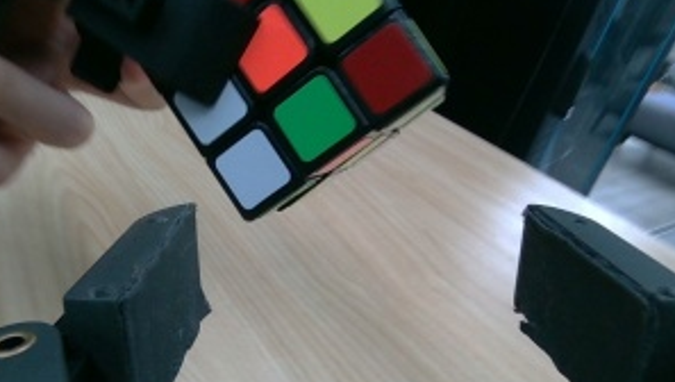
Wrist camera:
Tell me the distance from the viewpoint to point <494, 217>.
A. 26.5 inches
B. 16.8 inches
B. 16.8 inches
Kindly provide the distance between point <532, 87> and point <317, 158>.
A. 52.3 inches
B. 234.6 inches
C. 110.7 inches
A. 52.3 inches
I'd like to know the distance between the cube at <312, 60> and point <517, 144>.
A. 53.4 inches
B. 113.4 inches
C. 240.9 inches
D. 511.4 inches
A. 53.4 inches
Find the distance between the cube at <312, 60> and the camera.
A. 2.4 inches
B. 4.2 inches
B. 4.2 inches
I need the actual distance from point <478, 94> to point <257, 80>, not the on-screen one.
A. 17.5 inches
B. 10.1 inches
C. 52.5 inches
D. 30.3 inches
C. 52.5 inches
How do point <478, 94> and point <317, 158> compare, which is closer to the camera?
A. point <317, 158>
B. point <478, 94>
A. point <317, 158>
